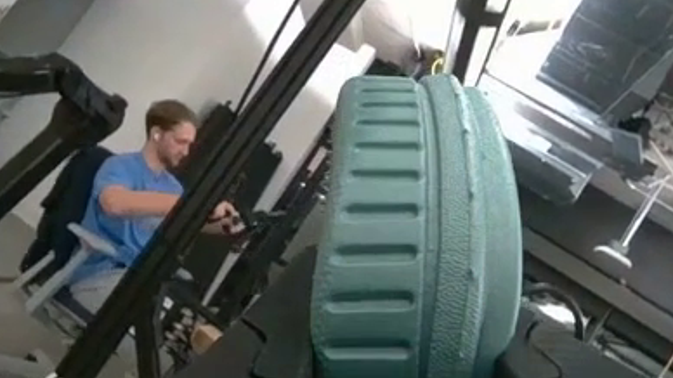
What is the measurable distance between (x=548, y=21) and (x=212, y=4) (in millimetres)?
2319

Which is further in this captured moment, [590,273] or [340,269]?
[590,273]

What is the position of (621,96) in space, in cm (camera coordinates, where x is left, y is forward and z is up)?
(-170.3, 336.5, 55.5)

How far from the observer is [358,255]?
0.229 ft

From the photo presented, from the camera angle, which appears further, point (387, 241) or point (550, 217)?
point (550, 217)

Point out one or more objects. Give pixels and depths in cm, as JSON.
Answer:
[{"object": "strap", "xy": [411, 297], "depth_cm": 6.7}]

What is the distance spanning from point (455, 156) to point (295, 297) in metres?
0.030

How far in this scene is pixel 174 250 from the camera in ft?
2.168

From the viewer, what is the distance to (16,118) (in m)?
3.774

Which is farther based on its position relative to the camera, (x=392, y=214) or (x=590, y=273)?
(x=590, y=273)

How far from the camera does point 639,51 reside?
9.749ft

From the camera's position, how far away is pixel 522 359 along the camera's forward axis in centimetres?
6.7

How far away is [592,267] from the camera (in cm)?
442.0

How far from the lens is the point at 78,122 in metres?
0.780

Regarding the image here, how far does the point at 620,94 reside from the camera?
3.362m

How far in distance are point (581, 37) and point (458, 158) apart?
344.5 cm

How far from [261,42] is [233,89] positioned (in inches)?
15.46

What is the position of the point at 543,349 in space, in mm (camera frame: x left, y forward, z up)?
(-25, 69, -19)
